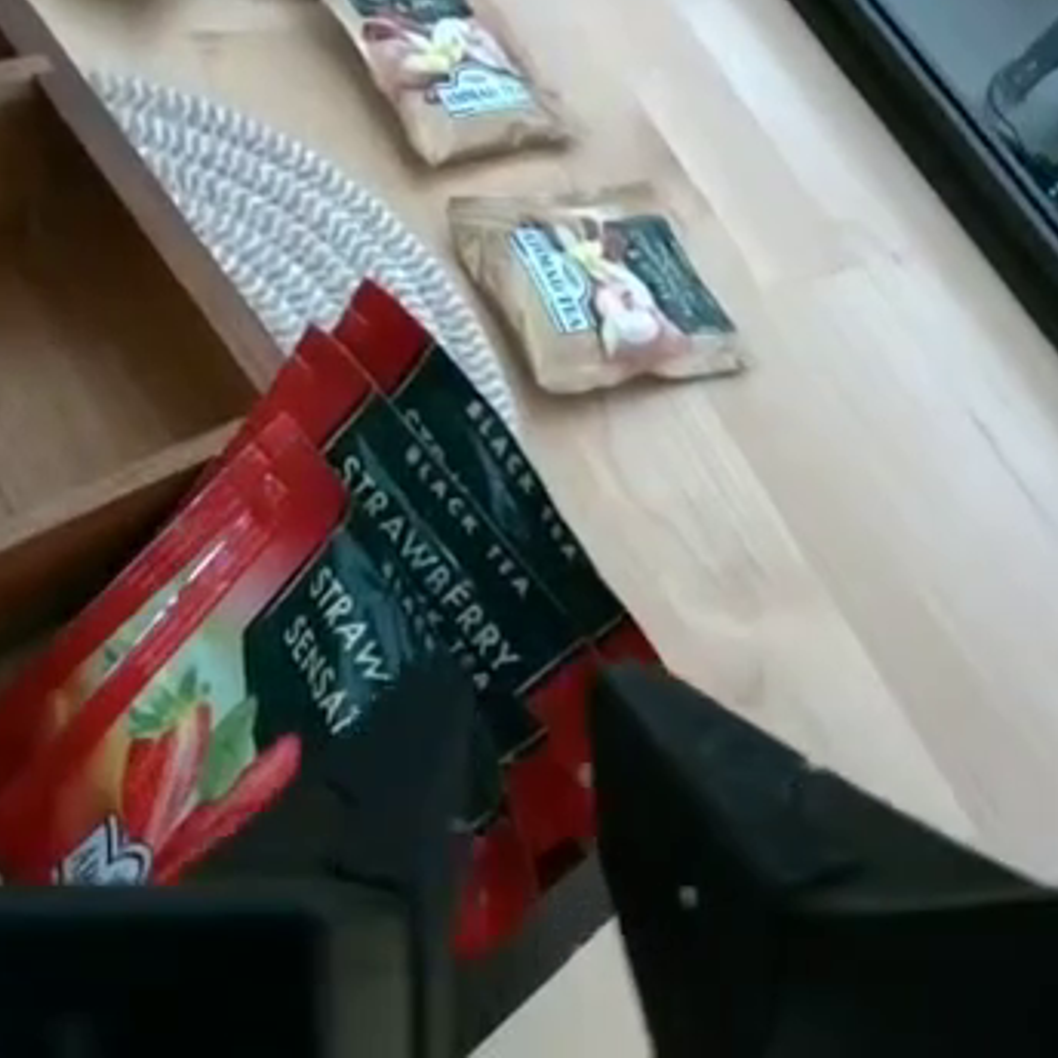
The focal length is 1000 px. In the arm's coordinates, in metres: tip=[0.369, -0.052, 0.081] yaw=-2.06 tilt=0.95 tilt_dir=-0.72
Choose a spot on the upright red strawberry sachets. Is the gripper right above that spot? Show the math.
Upright red strawberry sachets: at (287, 675)
Going straight down, the gripper lands at: (489, 712)
Offset right in the image ≈ -0.021 m
Offset up in the image ≈ 0.009 m
Image right, in the arm's axes = (cos(yaw), sin(yaw)) = (cos(-2.06), sin(-2.06)) = (-0.470, -0.883)
Image up, in the arm's axes = (-sin(yaw), cos(yaw)) = (0.883, -0.470)
Move = offset right · image right + offset up · image up = -0.021 · (-0.470, -0.883) + 0.009 · (0.883, -0.470) = (0.018, 0.014) m
Target = tip + move = (0.369, -0.052) + (0.018, 0.014) = (0.387, -0.038) m
Distance to move = √(0.018² + 0.014²) = 0.023 m
Lined up (within 0.02 m)? 0.023 ≥ 0.02, so no
